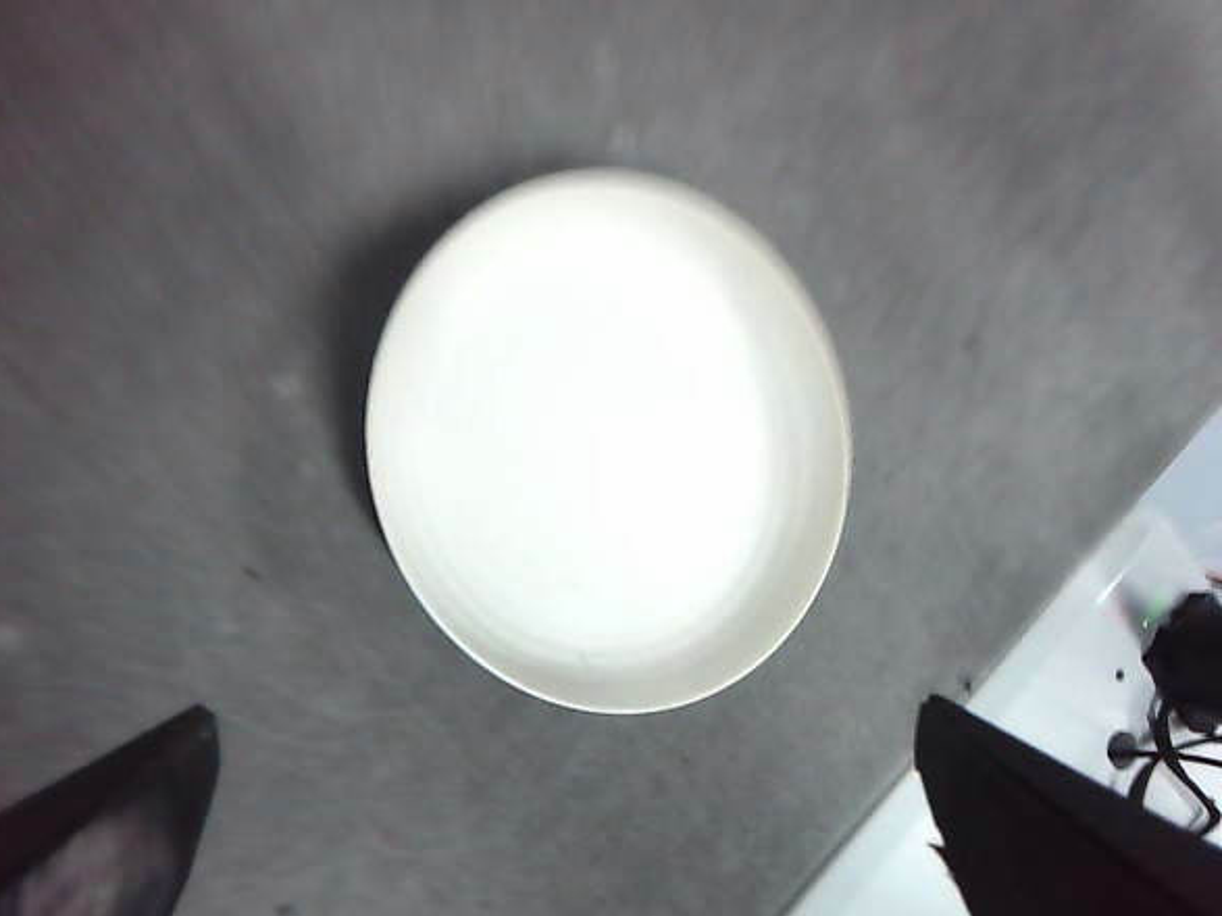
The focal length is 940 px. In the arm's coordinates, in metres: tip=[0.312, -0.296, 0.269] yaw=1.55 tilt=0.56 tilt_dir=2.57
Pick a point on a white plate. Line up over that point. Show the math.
White plate: pixel (608, 438)
Spot straight below the gripper: (368, 650)
Error right in the image ≈ 0.093 m
Error up in the image ≈ 0.085 m
Image right, in the arm's axes = (cos(yaw), sin(yaw)) = (cos(1.55), sin(1.55)) = (0.021, 1.000)
Image up, in the arm's axes = (-sin(yaw), cos(yaw)) = (-1.000, 0.021)
Move = error right × image right + error up × image up = 0.093 × (0.021, 1.000) + 0.085 × (-1.000, 0.021) = (-0.083, 0.095) m
New position = tip + move = (0.312, -0.296) + (-0.083, 0.095) = (0.229, -0.201) m
Length of the move = √((-0.083)² + 0.095²) = 0.126 m
Lined up already (within 0.02 m)? 0.126 ≥ 0.02, so no
